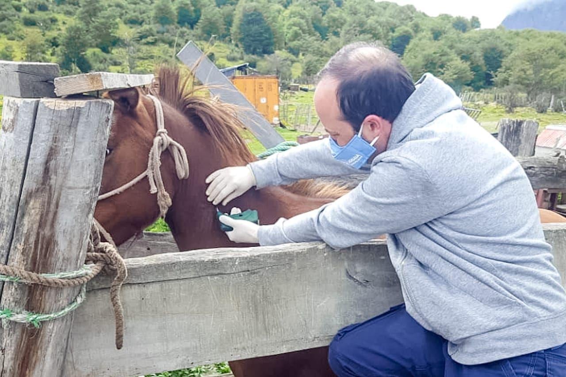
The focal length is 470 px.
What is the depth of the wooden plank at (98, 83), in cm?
100.1
